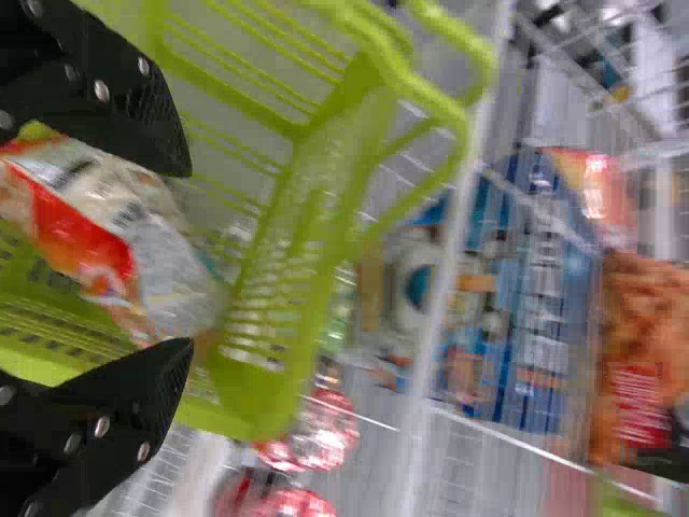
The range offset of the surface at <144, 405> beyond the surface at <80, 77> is 0.8 inches.
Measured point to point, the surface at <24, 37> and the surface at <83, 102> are 0.7 inches apart.
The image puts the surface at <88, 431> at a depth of 4.3 inches.
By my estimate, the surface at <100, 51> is 4.6 inches from the camera.
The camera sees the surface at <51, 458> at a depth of 4.0 inches.
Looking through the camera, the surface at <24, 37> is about 3.9 inches away.
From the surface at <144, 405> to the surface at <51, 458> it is 1.2 inches.
